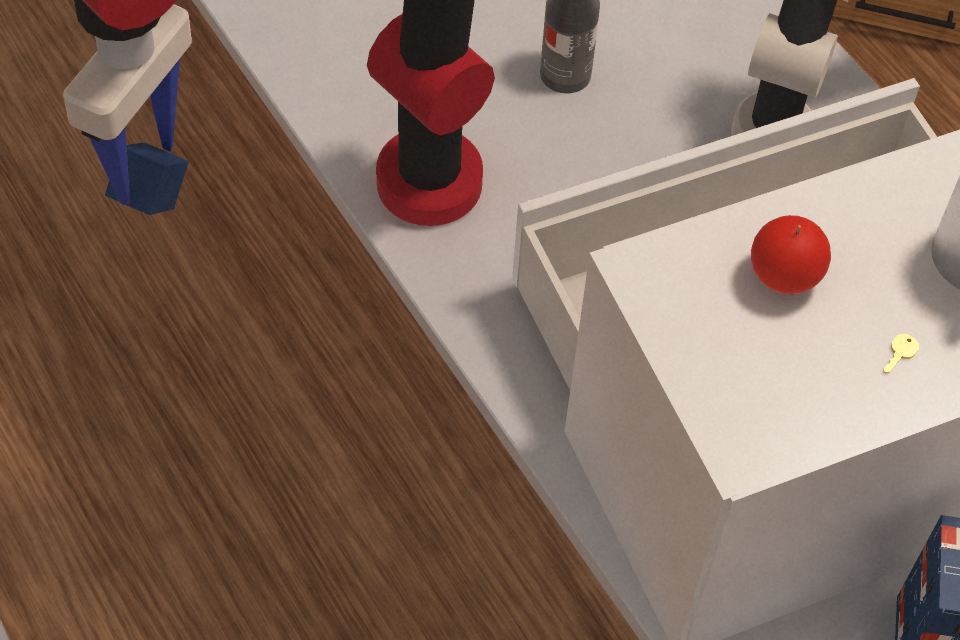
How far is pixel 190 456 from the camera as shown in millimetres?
2654

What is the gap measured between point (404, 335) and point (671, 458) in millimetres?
1278

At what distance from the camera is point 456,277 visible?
1935mm

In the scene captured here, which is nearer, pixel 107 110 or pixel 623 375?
pixel 107 110

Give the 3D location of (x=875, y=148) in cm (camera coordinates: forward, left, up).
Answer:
(195.8, -42.9, 18.6)

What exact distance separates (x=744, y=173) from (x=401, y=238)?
0.375 m

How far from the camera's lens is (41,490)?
2.616 m

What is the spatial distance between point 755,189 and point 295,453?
3.236 feet

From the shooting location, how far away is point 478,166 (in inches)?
77.69

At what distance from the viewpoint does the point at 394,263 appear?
76.48 inches

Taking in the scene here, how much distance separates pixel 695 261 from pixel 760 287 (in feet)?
0.198

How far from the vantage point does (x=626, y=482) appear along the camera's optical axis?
1685mm

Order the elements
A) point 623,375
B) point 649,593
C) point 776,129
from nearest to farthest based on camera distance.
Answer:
point 623,375 → point 649,593 → point 776,129

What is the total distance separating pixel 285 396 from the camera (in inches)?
106.85

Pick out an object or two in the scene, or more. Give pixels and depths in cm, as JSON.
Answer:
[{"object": "key", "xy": [902, 350], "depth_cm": 152.2}]

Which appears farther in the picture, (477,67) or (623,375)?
(477,67)

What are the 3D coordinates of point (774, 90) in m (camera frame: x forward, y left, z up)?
(1.947, -0.318, 0.248)

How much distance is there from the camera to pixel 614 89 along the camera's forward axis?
6.838 ft
